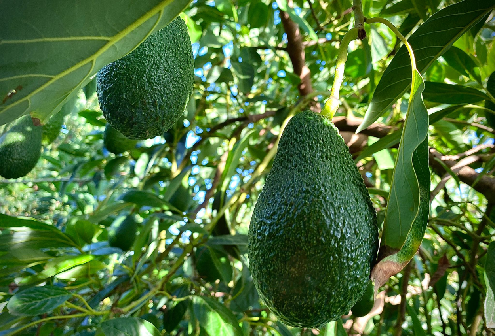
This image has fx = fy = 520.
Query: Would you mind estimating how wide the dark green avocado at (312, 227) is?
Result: 6.7 centimeters
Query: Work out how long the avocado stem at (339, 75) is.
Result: 5.2 centimeters
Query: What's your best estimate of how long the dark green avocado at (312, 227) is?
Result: 11.2 centimeters
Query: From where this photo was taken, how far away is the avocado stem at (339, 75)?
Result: 28.7 centimeters
